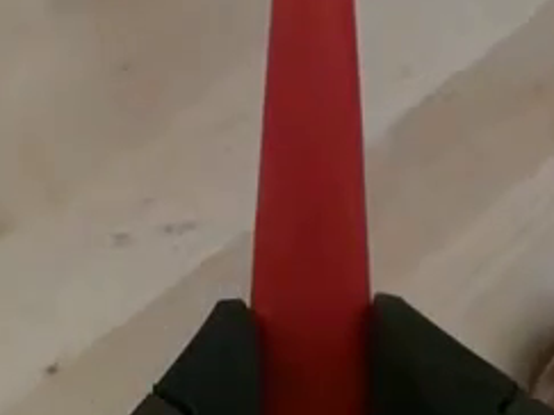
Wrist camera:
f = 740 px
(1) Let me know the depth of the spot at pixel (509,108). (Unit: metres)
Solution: 0.266
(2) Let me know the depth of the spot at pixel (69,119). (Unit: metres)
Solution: 0.230
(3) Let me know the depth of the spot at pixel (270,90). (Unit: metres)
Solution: 0.104
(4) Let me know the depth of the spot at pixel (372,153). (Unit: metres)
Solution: 0.257
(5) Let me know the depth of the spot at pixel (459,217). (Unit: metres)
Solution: 0.270
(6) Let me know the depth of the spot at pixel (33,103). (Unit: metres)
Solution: 0.226
